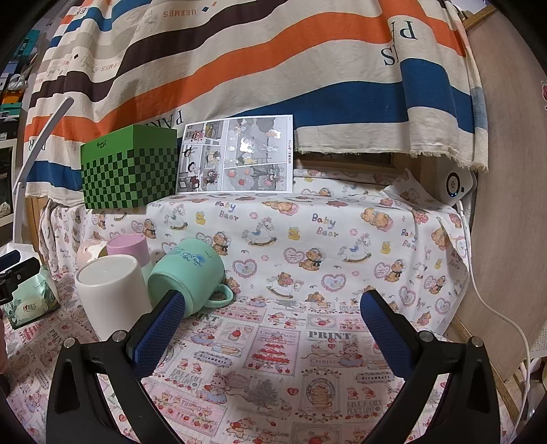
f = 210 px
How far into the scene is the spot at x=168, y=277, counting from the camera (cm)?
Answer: Around 22.5 centimeters.
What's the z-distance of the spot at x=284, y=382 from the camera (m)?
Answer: Around 0.166 meters.
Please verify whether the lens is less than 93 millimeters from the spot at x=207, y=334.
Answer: No.
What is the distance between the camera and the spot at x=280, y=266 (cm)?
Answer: Around 29.7 centimeters.
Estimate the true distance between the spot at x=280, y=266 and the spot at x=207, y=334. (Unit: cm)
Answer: Around 13.8 centimeters.
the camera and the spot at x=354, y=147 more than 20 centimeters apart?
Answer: Yes.
